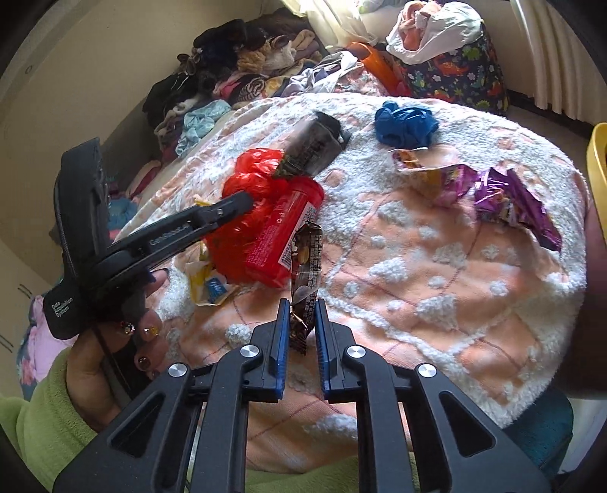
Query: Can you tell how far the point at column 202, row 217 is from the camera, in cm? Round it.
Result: about 12cm
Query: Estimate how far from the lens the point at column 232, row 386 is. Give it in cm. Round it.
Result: about 6cm
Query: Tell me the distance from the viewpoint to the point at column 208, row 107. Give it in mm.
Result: about 1161mm
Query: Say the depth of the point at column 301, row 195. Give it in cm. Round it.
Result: about 19cm
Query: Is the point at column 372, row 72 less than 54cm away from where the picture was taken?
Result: no
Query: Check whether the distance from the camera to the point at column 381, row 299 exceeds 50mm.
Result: yes
